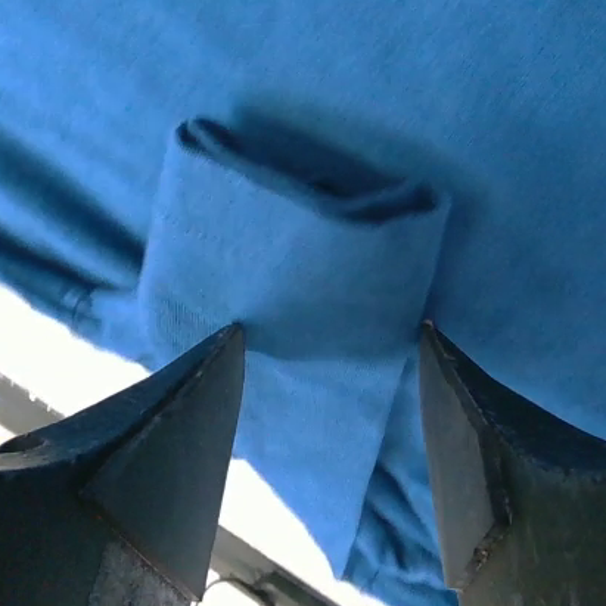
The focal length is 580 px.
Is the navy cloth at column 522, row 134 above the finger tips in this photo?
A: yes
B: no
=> A
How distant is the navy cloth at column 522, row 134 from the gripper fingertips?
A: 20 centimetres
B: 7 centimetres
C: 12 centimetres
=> B
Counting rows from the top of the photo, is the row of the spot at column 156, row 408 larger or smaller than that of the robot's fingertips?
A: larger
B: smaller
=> A
